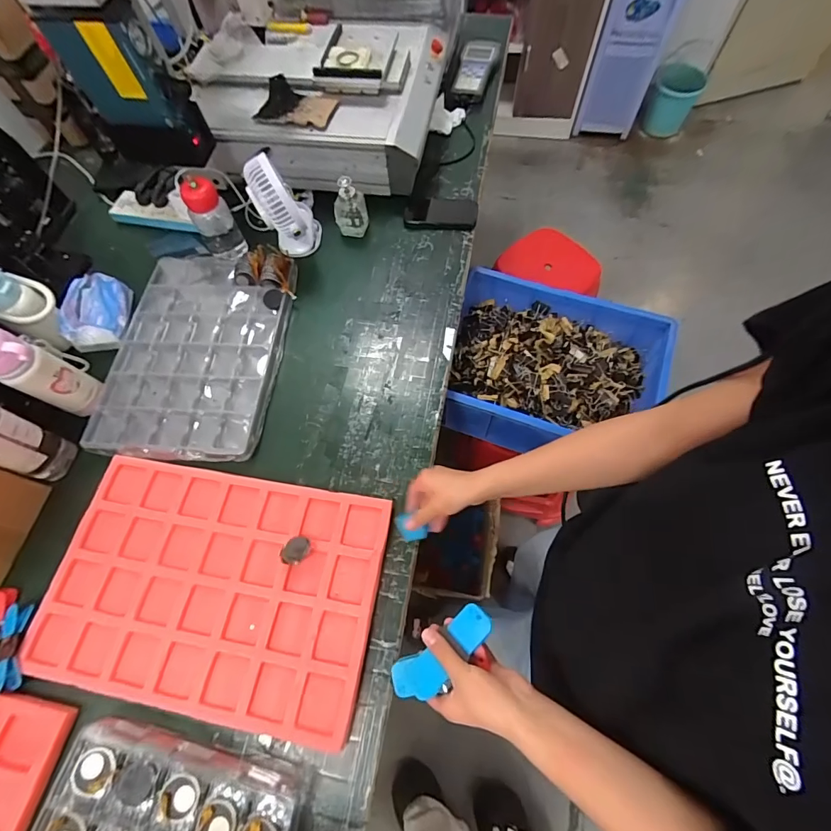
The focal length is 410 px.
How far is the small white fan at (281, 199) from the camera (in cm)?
82.9
